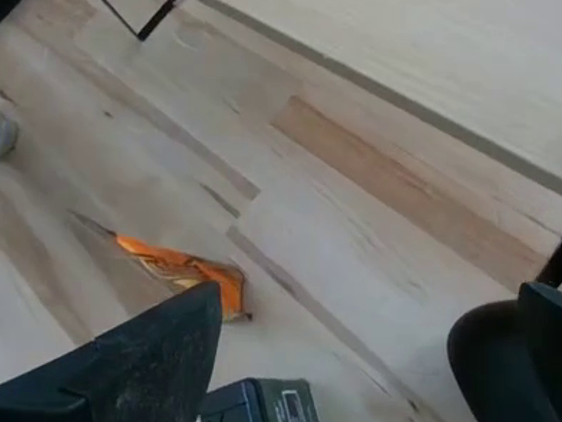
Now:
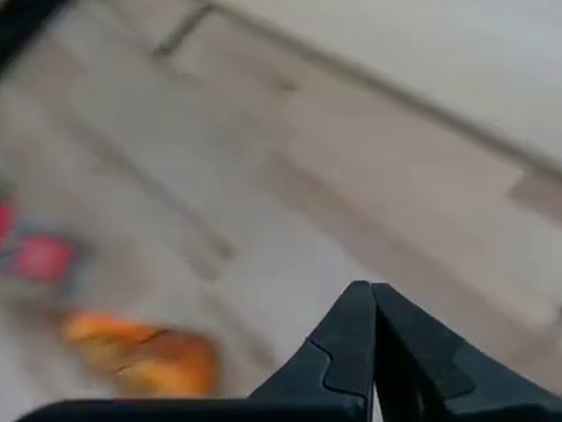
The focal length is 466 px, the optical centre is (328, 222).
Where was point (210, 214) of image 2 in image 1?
[229, 155]
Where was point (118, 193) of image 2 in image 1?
[134, 135]
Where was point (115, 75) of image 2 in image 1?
[125, 20]
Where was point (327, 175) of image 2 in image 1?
[346, 119]
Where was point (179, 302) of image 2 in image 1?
[202, 237]
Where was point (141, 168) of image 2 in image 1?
[157, 111]
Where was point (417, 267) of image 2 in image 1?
[433, 202]
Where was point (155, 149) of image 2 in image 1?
[171, 93]
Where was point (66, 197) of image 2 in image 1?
[80, 139]
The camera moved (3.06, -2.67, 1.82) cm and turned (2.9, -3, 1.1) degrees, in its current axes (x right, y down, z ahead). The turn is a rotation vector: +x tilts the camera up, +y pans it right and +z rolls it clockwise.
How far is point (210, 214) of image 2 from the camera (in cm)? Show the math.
Match in image 1: (229, 155)
Lens distortion: small
With the camera's turn undone = (229, 155) rotated by (-2.9, 3, -1.1) degrees = (254, 181)
Parallax in x = 254 - 210 = 44 px
Pixels from centre = 254 - 328 = -74 px
Depth = (focal length * move right - pixels from centre * move ahead) / parallax = (466 * 3.06 - (-74) * 1.82) / 44 = (1425.96 - (-134.68)) / 44 = 1560.64 / 44 = 35.5 cm
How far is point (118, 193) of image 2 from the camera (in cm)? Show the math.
Match in image 1: (134, 135)
Lens distortion: small
With the camera's turn undone = (134, 135) rotated by (-2.9, 3, -1.1) degrees = (162, 164)
Parallax in x = 162 - 118 = 44 px
Pixels from centre = 162 - 328 = -166 px
Depth = (focal length * move right - pixels from centre * move ahead) / parallax = (466 * 3.06 - (-166) * 1.82) / 44 = (1425.96 - (-302.12)) / 44 = 1728.08 / 44 = 39.3 cm
